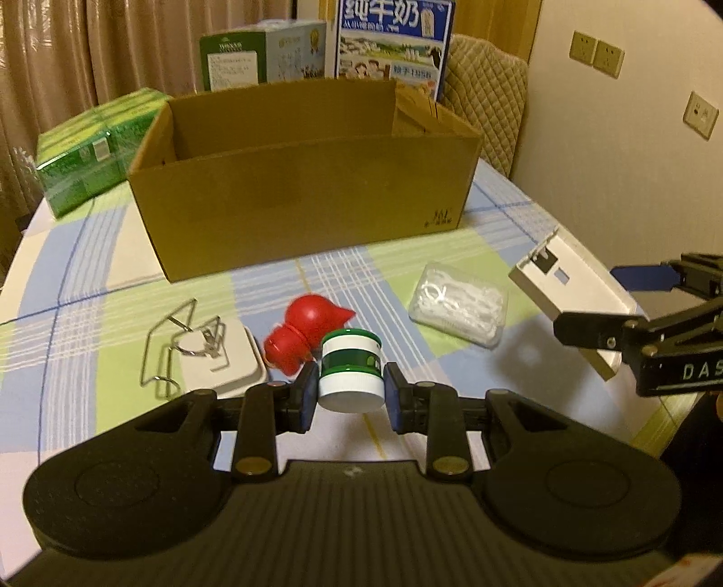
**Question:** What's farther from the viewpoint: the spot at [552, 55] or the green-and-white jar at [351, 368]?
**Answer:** spot at [552, 55]

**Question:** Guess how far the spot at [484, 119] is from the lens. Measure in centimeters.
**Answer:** 78.8

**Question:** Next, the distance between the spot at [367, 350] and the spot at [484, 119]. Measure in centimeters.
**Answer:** 87.8

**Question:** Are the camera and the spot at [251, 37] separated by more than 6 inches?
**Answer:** Yes.

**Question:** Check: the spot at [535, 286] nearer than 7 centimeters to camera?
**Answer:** No.

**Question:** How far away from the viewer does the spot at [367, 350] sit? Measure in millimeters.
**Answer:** 147

